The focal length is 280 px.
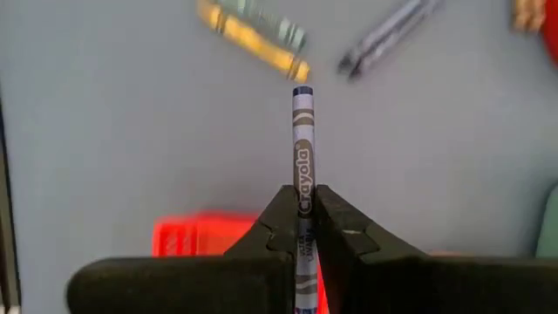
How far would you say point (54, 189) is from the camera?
221mm

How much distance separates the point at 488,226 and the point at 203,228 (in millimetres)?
233

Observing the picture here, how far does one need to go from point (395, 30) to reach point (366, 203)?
5.27 inches

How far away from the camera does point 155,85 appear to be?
0.21m

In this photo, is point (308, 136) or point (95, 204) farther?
point (95, 204)

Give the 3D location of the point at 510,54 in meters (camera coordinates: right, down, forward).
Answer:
(0.179, -0.080, 0.218)

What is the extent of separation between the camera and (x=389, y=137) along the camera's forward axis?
0.22 metres

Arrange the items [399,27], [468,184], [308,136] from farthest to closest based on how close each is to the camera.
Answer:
[468,184] > [399,27] > [308,136]

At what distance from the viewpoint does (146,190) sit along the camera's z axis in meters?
0.22

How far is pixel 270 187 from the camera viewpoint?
22.7cm

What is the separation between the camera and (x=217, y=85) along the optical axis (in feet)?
0.70

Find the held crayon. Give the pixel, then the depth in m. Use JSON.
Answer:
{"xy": [302, 165], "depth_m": 0.103}

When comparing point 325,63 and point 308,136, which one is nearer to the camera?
point 308,136

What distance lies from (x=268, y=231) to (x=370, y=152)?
0.17 meters

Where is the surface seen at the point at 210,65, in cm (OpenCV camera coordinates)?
(-5.1, -6.8, 21.1)

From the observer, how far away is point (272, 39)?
210 mm

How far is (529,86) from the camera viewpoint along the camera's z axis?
0.730ft

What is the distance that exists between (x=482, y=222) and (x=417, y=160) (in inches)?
3.18
